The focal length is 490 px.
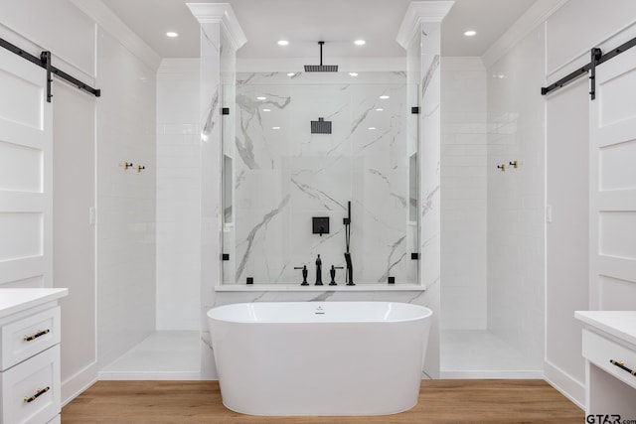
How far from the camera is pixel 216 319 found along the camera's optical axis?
2998 mm

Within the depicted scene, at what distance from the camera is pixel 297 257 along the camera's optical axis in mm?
4105

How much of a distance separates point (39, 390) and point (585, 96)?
10.9 feet

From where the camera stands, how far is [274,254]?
4051 mm

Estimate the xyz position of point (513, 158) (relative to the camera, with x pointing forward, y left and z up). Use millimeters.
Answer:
(4250, -1689, 464)

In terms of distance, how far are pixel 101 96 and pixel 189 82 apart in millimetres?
1336

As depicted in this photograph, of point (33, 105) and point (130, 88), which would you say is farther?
point (130, 88)

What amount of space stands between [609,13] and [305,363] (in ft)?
8.79

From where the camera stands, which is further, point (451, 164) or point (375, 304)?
point (451, 164)

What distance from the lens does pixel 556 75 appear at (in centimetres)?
344

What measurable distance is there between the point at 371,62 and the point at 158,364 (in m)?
3.27

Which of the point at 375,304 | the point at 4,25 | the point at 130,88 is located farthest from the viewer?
the point at 130,88

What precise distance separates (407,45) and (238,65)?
5.08 ft

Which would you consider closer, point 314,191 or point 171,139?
point 314,191

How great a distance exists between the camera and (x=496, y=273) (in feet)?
15.3

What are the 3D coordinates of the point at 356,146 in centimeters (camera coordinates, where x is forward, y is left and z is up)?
(422, -33, 56)

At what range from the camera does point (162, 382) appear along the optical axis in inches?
140

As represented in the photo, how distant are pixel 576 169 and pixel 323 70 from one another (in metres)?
2.10

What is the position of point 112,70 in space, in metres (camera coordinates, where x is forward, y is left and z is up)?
(3.95, 1.65, 1.14)

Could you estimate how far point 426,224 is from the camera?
366cm

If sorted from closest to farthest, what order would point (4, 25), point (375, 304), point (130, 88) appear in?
1. point (4, 25)
2. point (375, 304)
3. point (130, 88)

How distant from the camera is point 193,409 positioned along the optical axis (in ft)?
10.1

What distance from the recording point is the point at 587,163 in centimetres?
303
